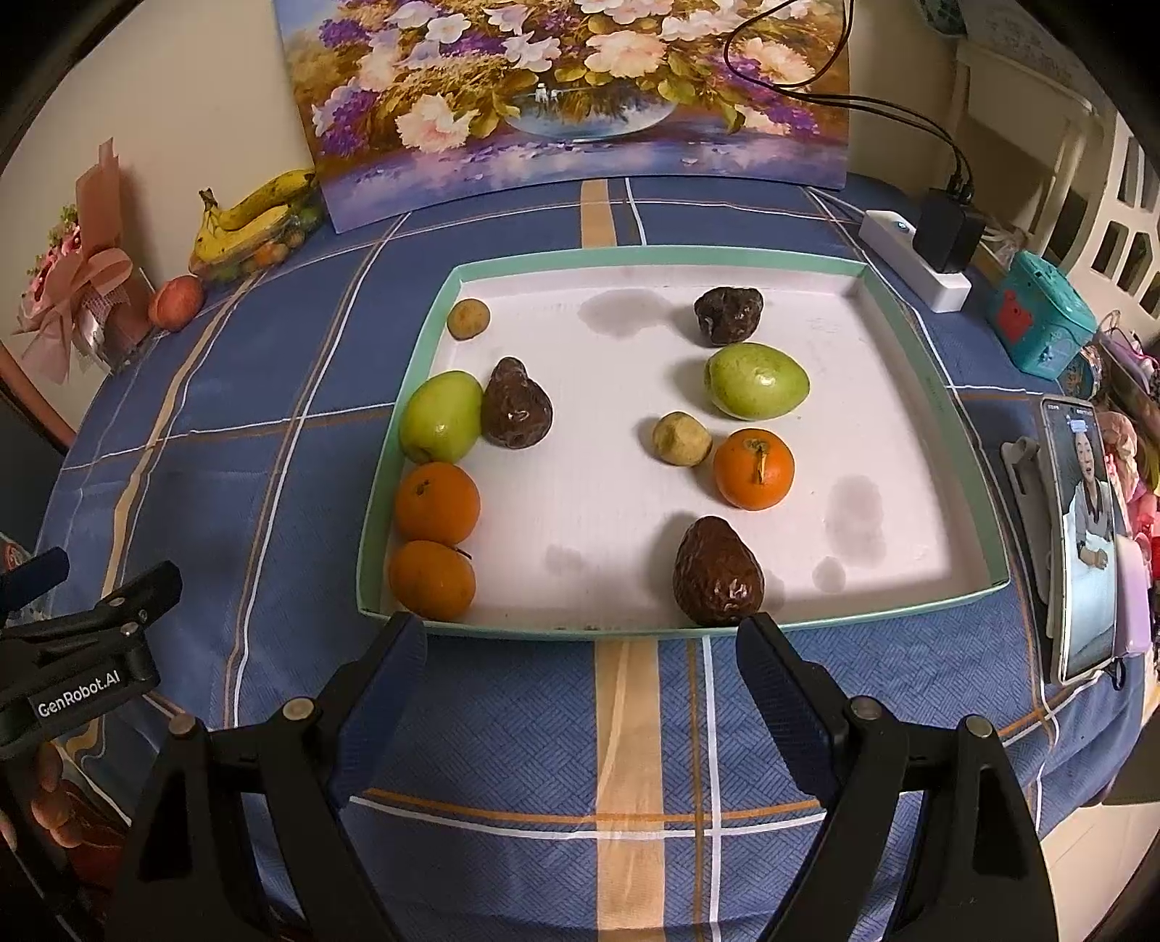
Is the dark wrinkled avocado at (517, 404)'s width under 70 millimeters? Yes
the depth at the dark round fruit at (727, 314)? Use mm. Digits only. 214
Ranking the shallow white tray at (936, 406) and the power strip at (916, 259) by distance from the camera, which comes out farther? power strip
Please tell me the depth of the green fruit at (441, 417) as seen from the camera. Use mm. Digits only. 194
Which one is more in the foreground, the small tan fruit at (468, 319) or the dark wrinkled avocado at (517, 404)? dark wrinkled avocado
